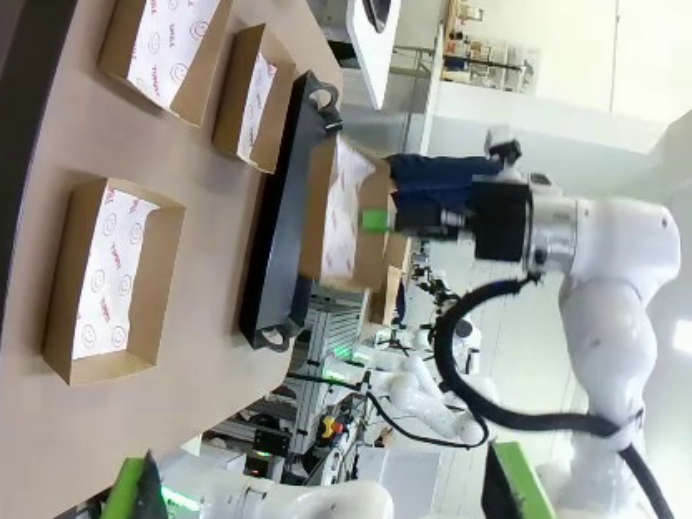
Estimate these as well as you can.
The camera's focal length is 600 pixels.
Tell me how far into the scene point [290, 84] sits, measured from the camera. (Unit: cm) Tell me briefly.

In this image, the depth of point [290, 84] is roughly 73.3 cm.

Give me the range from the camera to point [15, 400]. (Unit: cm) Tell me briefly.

The camera sees point [15, 400] at a depth of 35.3 cm.

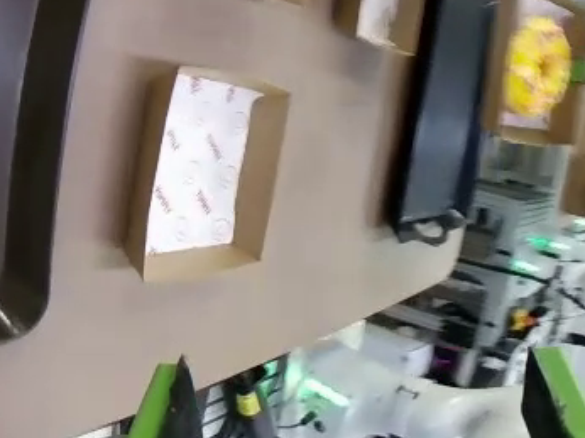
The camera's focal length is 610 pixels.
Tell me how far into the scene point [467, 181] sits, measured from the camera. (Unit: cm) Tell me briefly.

In this image, the depth of point [467, 181] is roughly 95.1 cm.

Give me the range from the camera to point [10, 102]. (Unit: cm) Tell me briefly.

The camera sees point [10, 102] at a depth of 31.1 cm.

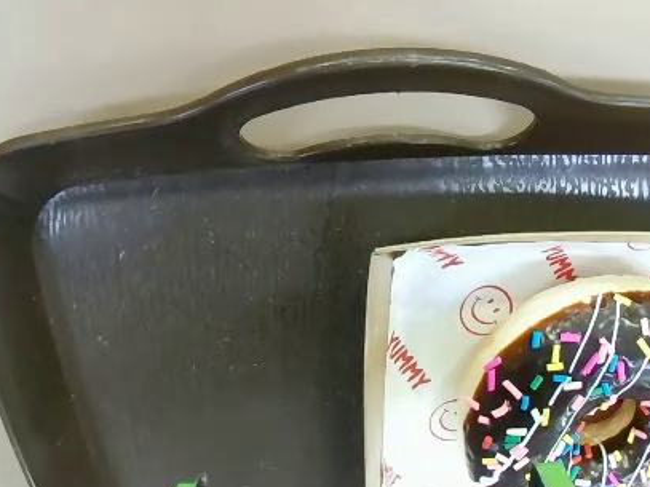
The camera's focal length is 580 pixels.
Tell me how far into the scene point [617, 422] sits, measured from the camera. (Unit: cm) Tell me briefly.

In this image, the depth of point [617, 422] is roughly 15.8 cm.

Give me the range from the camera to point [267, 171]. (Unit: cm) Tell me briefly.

The camera sees point [267, 171] at a depth of 17.9 cm.

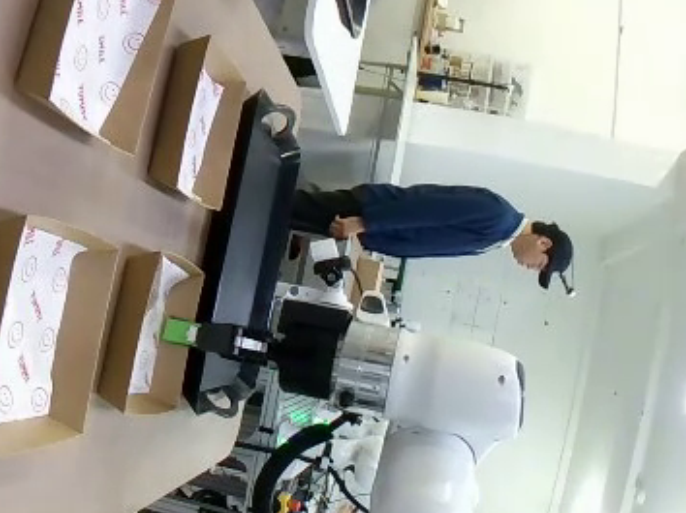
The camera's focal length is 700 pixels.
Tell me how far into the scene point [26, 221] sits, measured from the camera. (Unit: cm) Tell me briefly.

In this image, the depth of point [26, 221] is roughly 37.1 cm.

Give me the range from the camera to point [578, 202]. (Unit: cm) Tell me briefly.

The camera sees point [578, 202] at a depth of 465.3 cm.

